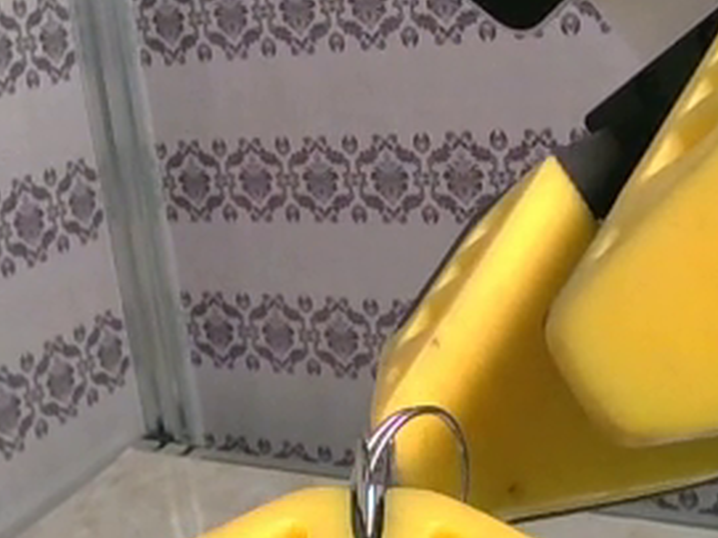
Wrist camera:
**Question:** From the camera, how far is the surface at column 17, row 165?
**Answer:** 31.2 in or so.

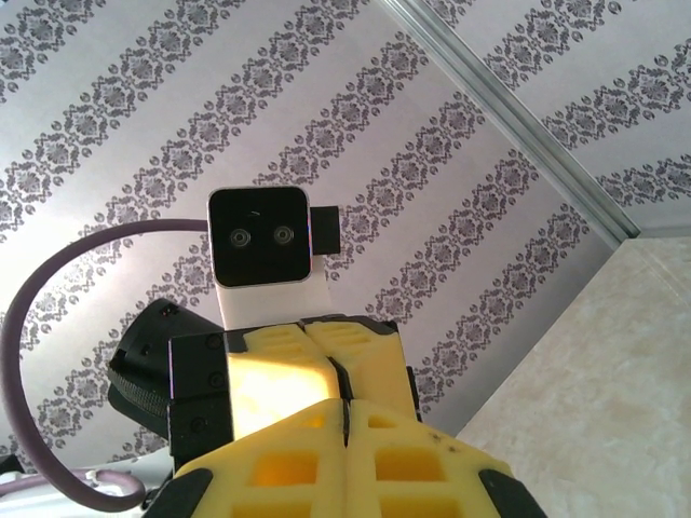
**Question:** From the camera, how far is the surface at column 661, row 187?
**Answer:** 23.9 in or so.

